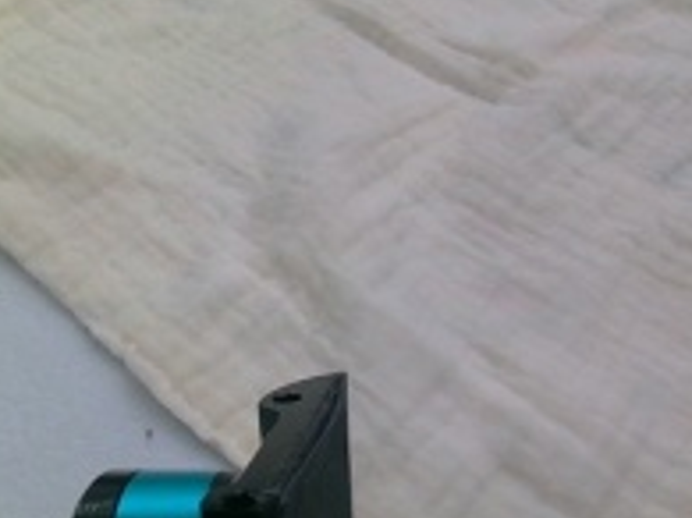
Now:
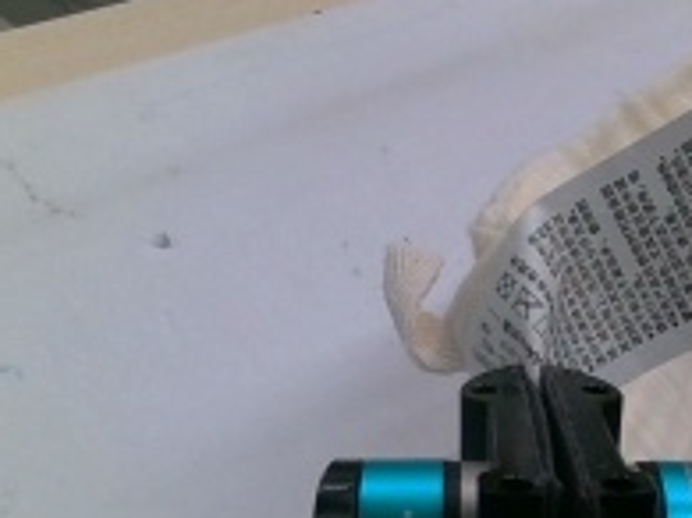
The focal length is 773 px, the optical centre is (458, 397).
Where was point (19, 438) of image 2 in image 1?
out of view
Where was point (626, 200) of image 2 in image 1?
out of view
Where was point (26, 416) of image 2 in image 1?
out of view
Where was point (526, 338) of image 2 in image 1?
out of view
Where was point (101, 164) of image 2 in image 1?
out of view
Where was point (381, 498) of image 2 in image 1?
on the gripper
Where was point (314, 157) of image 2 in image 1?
out of view
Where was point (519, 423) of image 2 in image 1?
on the gripper
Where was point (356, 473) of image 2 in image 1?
on the gripper
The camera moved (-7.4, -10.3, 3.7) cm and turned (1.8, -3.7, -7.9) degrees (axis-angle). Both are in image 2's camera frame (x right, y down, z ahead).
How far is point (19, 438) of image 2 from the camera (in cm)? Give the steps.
In image 1: out of view, so can't triangulate
Estimated depth ≈ 18.3 cm
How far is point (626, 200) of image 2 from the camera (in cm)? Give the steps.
In image 1: out of view, so can't triangulate
Estimated depth ≈ 11.5 cm
